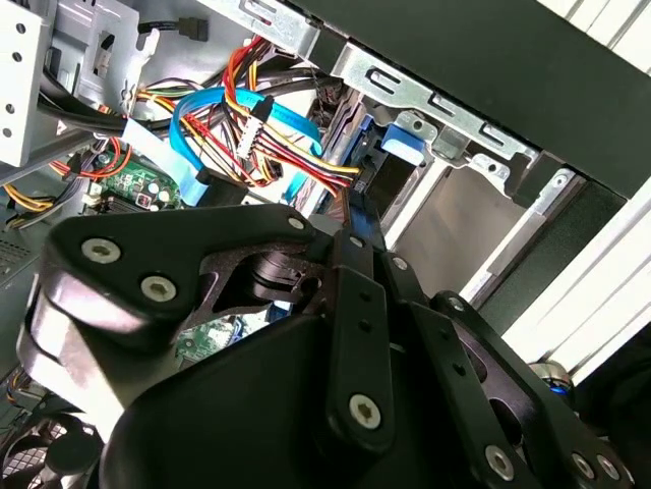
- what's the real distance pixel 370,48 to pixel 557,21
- Around 5.9 cm
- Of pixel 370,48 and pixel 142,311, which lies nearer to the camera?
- Pixel 142,311
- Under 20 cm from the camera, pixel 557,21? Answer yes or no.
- Yes
